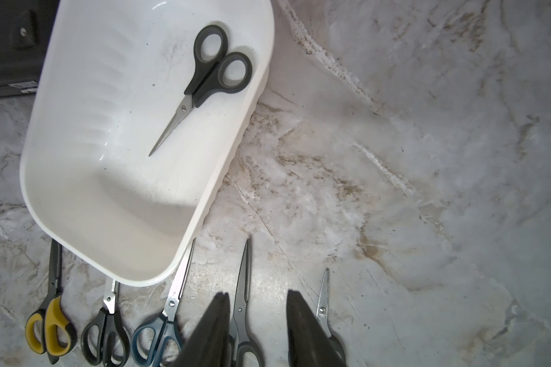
Q1. Where does the shallow white plastic tub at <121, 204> sit laterally compared with the fingertips in inches?
A1. Left 6.5 inches.

Q2. Check: the scissors at <206, 84> lies to the left of the end effector? Reply YES or NO.
A2. YES.

Q3. How far does the camera sit from the scissors at <206, 84> in inches?
A3. ~8.0 inches.

Q4. How far does the arm still need to advance before the fingertips are even with the shallow white plastic tub in inches?
A4. ~5.8 inches.

Q5. In the gripper frame, what's the up/down move from the current aim to the scissors at <206, 84> in inches?
A5. Up 3.1 inches.

